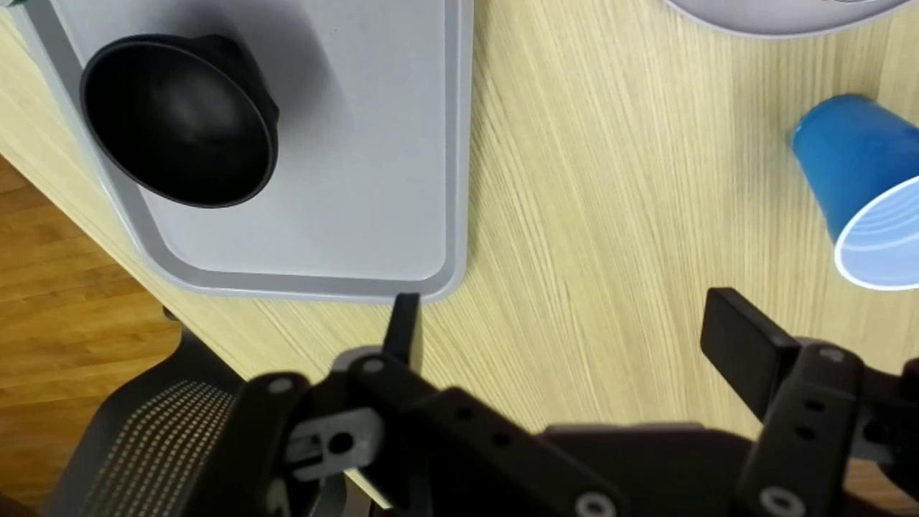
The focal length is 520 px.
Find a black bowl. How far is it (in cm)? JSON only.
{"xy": [179, 123], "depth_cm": 38.5}
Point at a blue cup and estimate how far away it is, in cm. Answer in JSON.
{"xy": [854, 157], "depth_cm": 32.1}
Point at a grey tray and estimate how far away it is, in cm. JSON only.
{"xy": [358, 285], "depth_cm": 50.8}
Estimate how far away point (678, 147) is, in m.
0.402
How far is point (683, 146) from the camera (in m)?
0.401
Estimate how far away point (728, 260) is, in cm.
47.4
